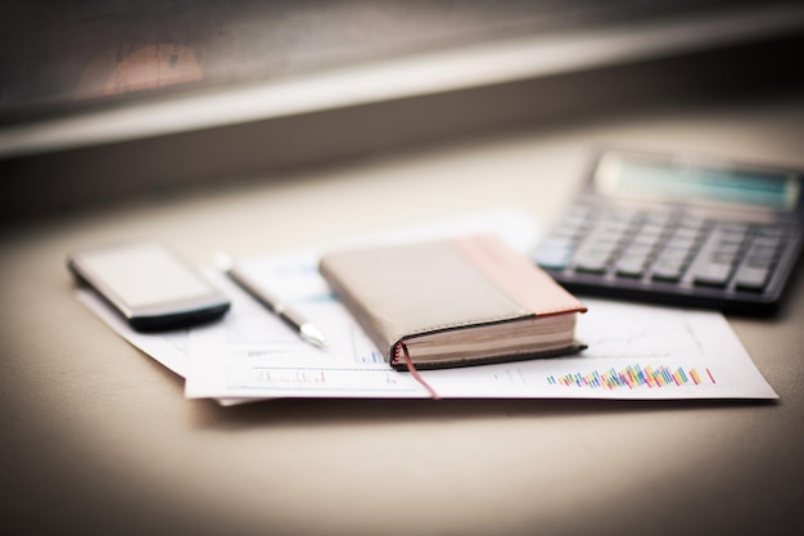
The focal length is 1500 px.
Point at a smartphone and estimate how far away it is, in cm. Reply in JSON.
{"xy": [149, 285], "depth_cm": 81.8}
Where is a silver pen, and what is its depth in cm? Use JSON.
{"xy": [271, 302], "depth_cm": 81.4}
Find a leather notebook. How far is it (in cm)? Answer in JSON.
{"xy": [452, 302], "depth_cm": 77.4}
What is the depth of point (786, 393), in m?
0.752
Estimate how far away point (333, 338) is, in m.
0.785
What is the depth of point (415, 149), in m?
1.062
